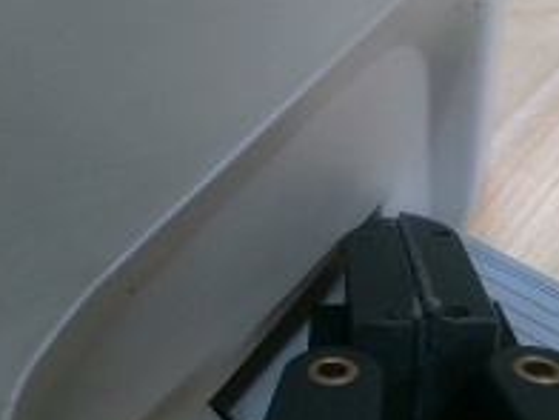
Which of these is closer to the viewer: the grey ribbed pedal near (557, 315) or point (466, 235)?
grey ribbed pedal near (557, 315)
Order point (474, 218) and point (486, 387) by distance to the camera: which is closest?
point (486, 387)
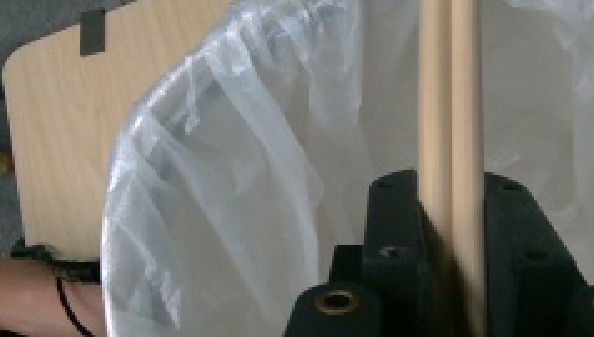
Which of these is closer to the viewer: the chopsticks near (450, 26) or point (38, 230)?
chopsticks near (450, 26)
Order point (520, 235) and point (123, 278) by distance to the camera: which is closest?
point (520, 235)
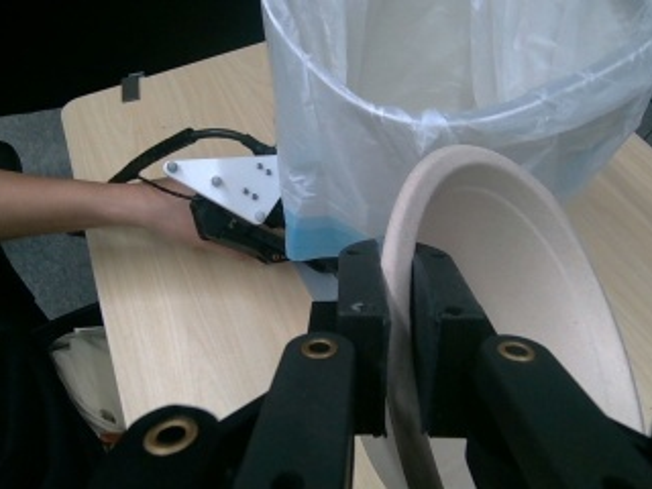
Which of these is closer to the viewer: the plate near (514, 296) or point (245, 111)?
plate near (514, 296)
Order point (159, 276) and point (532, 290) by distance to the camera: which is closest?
point (532, 290)
